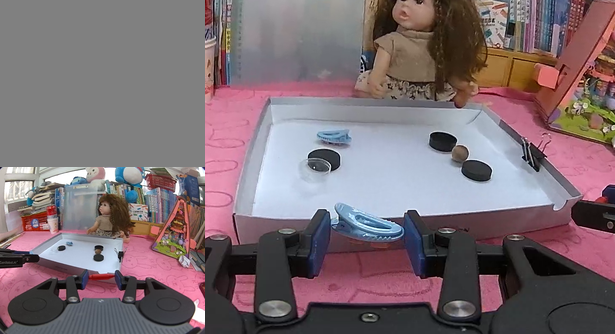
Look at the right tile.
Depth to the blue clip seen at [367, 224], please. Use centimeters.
15.9 cm from the camera.

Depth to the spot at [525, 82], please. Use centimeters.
64.1 cm from the camera.

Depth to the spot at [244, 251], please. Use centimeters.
8.9 cm from the camera.

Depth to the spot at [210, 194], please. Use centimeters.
24.0 cm from the camera.

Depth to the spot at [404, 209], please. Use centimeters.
27.5 cm from the camera.

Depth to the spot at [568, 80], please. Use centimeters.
46.4 cm from the camera.

